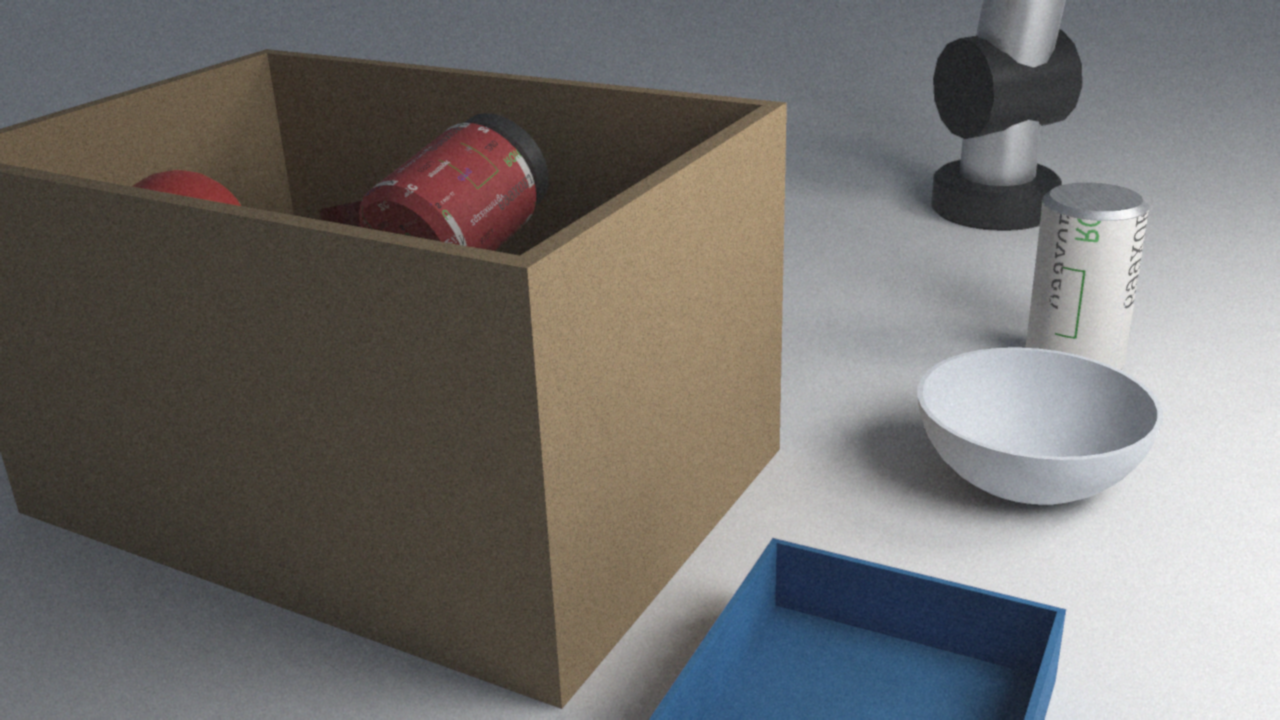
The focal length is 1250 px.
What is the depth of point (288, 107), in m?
0.848
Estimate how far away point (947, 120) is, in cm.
111.2
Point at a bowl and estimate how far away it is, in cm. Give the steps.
Location: (1037, 422)
Opposite edges: (924, 426), (1160, 426)
Apparent size = 1160 - 924 = 236 px
Actual size: about 13.3 cm
Depth = focal length * actual size / apparent size = 1250 * 13.3 / 236 = 70.4 cm
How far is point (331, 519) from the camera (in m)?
0.602
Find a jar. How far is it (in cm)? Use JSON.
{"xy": [463, 186], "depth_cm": 66.3}
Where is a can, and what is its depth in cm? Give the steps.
Location: (1087, 270)
Opposite edges: (1035, 264), (1137, 280)
Apparent size = sqrt((1137 - 1035)^2 + (280 - 264)^2) = 103 px
Actual size: about 6.5 cm
Depth = focal length * actual size / apparent size = 1250 * 6.5 / 103 = 78.9 cm
